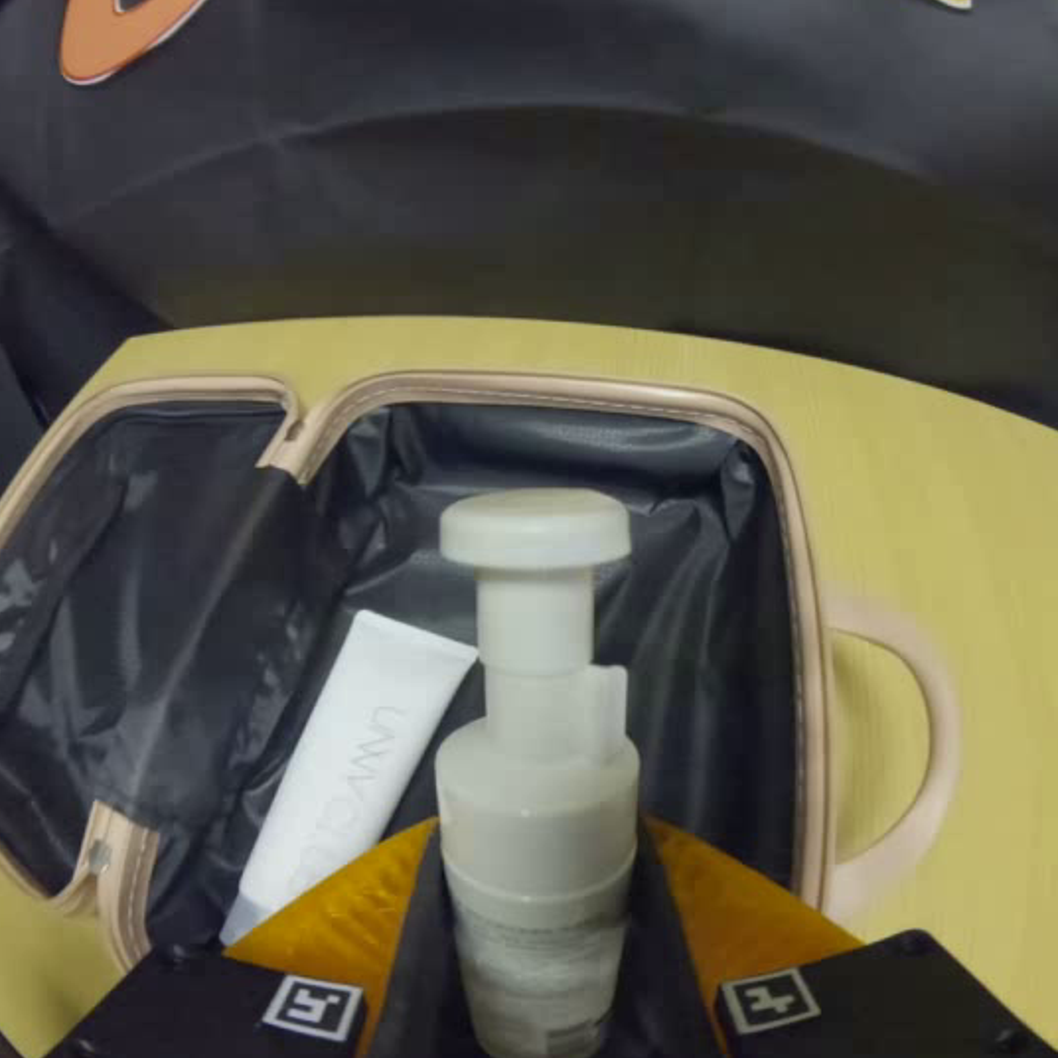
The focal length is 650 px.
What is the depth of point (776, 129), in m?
0.35
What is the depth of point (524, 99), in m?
0.34
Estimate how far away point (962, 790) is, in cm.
26.0
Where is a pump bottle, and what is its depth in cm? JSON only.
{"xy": [537, 810], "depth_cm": 9.7}
